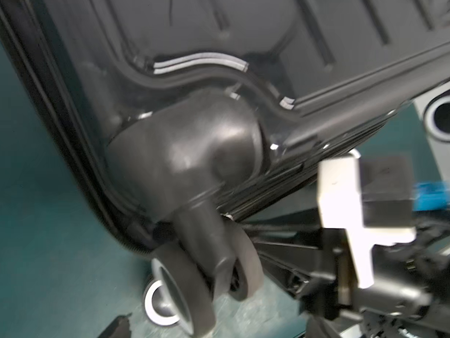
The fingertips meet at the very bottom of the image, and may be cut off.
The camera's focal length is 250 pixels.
Query: How much farther forward along the gripper's axis is the suitcase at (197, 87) than the fingertips, in cm? Digits only.
Result: 7.0
Query: For the suitcase, give the up-or-down offset from the gripper's boresight in the wrist image. Report lengths in cm.
Result: up by 7.8
Query: From the wrist camera, does the caster wheel at (160, 313) show up left or right of the gripper?
Result: left
Query: Sideways distance, fingertips to the suitcase, in cm?
Result: left by 1.2
Query: Still short of the caster wheel at (160, 313) after the jaws advance 30 cm straight ahead?
Result: No.
